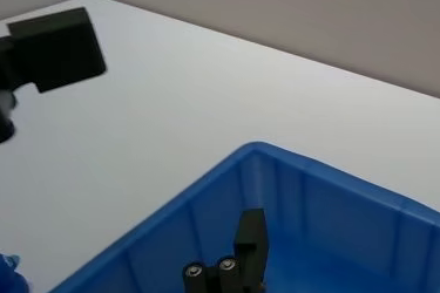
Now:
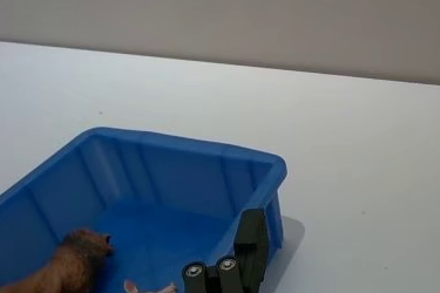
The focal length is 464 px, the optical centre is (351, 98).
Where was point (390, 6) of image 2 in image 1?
out of view
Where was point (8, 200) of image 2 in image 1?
[170, 216]
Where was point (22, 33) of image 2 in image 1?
[170, 8]
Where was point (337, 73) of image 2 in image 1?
out of view
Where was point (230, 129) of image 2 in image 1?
[378, 159]
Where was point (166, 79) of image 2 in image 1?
[307, 84]
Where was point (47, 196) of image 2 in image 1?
[203, 213]
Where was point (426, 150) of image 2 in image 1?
out of view
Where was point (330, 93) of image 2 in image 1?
out of view
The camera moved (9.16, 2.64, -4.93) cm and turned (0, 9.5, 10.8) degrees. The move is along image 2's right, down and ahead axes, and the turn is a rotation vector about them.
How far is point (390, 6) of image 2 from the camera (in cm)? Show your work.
Match in image 1: out of view, so can't triangulate
Estimated depth ≈ 51.7 cm
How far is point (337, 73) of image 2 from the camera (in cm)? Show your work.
Match in image 1: out of view, so can't triangulate
Estimated depth ≈ 58.3 cm
